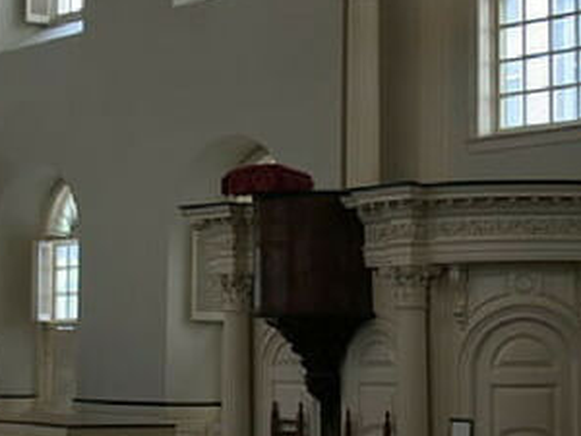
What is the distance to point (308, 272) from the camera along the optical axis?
13778 millimetres

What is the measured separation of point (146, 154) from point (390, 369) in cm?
694

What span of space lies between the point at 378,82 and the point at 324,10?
117 cm

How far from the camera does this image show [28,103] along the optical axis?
22029mm

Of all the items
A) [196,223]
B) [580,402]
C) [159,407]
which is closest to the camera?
[580,402]

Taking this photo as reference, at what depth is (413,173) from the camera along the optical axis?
656 inches

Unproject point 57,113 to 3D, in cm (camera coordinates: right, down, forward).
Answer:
(-279, -125, 2152)

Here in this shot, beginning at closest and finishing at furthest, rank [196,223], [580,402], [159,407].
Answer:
[580,402]
[196,223]
[159,407]

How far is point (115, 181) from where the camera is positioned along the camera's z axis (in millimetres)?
20394

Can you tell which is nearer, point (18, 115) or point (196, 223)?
point (196, 223)

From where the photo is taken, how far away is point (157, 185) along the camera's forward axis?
19.7 metres

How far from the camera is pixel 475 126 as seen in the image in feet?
53.2

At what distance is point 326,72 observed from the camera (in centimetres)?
1735

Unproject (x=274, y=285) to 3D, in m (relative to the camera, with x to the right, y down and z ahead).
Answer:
(-0.13, 0.51, 13.74)

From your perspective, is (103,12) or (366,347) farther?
(103,12)

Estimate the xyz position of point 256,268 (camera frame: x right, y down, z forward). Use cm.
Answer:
(-26, 39, 1408)

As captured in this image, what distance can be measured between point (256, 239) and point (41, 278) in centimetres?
914

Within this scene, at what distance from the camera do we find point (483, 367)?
13.3 m

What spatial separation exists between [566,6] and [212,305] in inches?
218

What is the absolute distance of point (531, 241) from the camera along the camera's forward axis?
1316 centimetres

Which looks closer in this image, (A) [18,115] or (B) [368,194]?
(B) [368,194]

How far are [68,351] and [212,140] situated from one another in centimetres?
478

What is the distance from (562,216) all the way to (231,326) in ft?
10.7
